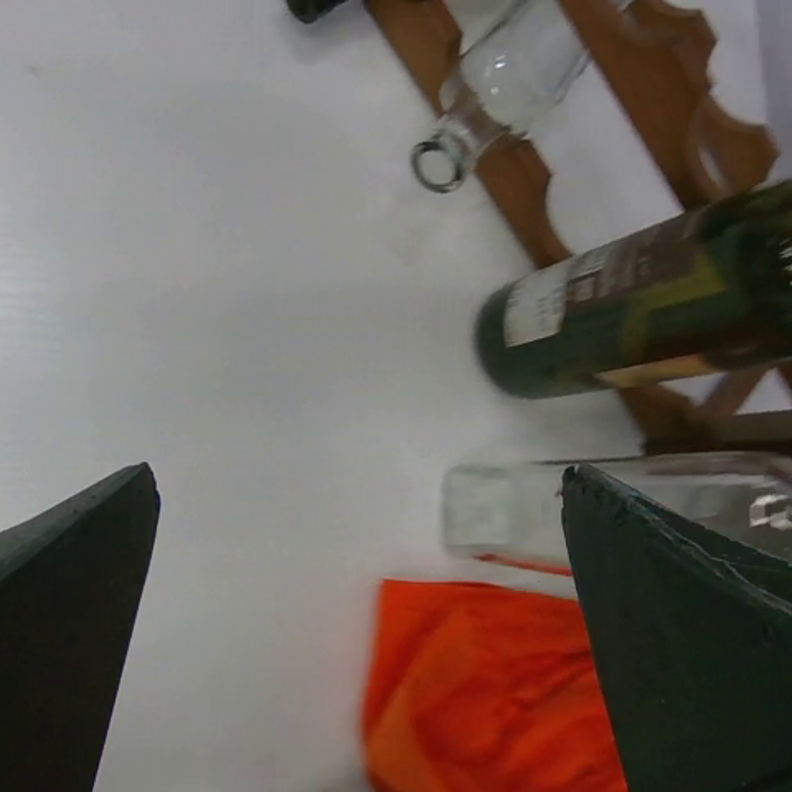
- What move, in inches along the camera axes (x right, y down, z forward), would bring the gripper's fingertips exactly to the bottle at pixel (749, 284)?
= [6.0, -2.4, 5.0]
